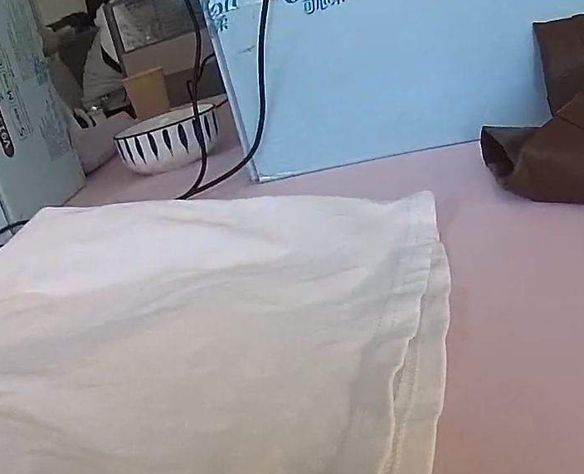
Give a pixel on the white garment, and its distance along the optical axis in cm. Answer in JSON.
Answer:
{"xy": [163, 346], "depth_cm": 26.5}

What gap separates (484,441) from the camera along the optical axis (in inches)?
6.84

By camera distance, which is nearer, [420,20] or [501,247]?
[501,247]

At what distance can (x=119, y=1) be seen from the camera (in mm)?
2427

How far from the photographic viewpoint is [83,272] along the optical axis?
343 millimetres

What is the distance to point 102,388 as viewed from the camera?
9.56 inches

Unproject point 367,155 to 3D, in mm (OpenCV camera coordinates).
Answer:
(60, -66, 491)

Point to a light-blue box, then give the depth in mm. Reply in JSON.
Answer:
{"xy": [462, 40], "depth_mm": 451}

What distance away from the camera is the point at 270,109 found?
1.569 ft

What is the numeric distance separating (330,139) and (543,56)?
18.0 centimetres

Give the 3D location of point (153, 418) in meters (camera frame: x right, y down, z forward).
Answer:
(-0.051, 0.066, 0.218)

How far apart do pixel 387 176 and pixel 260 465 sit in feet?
0.963

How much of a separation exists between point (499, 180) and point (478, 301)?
152mm

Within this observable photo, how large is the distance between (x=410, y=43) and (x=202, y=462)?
0.364 m

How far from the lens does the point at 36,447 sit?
21.1 cm

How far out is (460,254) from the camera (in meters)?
0.297

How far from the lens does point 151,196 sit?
55.4cm

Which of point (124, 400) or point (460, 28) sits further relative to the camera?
point (460, 28)

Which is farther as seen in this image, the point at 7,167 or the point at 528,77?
the point at 7,167
